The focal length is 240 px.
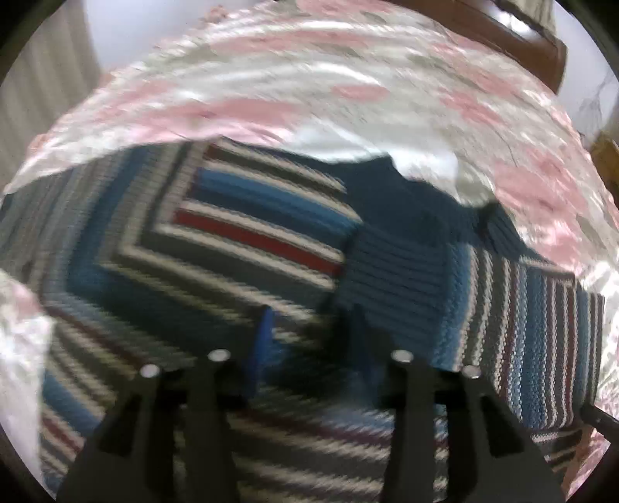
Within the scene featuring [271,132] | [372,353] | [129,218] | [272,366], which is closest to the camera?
[372,353]

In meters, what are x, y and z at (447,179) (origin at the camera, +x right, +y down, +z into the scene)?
(0.135, -0.074, 0.199)

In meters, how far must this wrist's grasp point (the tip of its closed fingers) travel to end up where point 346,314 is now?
0.022

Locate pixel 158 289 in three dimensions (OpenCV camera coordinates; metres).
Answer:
(-0.093, 0.021, 0.122)

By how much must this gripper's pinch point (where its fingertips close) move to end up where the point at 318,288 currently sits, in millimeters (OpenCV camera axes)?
(5, -15, 9)

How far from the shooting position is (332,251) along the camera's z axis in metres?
0.151

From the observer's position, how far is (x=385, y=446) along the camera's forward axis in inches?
3.82

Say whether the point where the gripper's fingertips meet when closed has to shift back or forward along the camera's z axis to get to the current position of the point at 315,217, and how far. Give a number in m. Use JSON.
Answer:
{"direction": "forward", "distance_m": 0.028}

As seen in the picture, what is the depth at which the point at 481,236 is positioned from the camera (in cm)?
16.7

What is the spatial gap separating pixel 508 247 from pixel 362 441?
200mm

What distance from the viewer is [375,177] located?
17.9cm

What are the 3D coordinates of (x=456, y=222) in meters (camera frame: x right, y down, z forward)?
(0.122, -0.027, 0.171)

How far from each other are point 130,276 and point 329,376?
136mm

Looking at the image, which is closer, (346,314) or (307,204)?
(346,314)

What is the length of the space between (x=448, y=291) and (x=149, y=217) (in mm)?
217

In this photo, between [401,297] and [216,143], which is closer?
[401,297]

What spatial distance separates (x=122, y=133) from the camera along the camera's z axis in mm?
199

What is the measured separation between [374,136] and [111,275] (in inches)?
10.09

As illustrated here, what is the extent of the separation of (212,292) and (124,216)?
0.099 metres

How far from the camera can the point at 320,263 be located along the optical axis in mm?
146

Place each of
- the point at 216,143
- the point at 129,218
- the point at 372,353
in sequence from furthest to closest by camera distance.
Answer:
the point at 216,143
the point at 129,218
the point at 372,353

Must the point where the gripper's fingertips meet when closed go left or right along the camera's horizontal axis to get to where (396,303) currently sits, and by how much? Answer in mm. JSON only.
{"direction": "right", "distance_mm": 53}

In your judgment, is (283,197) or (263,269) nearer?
(263,269)

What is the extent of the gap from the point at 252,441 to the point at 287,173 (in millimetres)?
178

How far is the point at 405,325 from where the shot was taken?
0.130 meters

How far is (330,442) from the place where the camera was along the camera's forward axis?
0.321 feet

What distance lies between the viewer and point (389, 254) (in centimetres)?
15.2
